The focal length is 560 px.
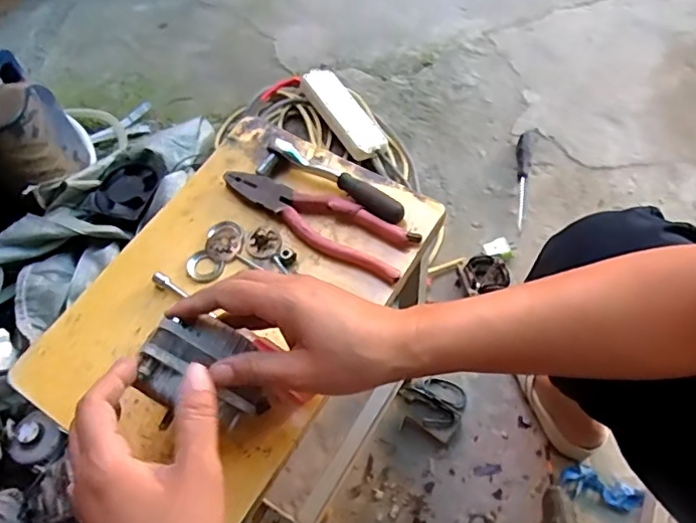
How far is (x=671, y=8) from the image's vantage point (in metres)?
1.269

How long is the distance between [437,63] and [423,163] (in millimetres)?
280

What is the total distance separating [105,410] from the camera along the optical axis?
0.316 metres

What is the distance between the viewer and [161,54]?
131.9 centimetres

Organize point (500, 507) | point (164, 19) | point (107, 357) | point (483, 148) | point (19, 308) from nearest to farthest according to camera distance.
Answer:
point (107, 357) → point (500, 507) → point (19, 308) → point (483, 148) → point (164, 19)

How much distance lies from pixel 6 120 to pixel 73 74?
467mm

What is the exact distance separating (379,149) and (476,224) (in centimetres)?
23.3

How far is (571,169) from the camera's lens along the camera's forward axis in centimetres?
106.8

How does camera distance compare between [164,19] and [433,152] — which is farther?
[164,19]

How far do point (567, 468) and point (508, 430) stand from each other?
9.3 cm

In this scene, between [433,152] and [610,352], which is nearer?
[610,352]

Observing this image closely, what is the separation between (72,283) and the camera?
2.907 ft

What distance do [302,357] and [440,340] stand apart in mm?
84

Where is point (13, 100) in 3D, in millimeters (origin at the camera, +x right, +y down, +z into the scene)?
(-511, -246, 857)

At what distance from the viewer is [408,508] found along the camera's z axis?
31.24 inches

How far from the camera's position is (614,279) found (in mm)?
349

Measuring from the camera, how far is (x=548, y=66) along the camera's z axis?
116.9cm

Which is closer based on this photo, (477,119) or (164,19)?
(477,119)

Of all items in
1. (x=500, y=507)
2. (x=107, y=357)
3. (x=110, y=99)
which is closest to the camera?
(x=107, y=357)

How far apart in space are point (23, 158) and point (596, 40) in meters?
1.145

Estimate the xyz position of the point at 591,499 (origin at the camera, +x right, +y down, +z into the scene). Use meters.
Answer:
(0.340, 0.331, 0.782)

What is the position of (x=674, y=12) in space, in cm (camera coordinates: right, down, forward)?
(73.1, -55.7, 125.7)

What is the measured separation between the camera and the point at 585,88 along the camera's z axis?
1.143m
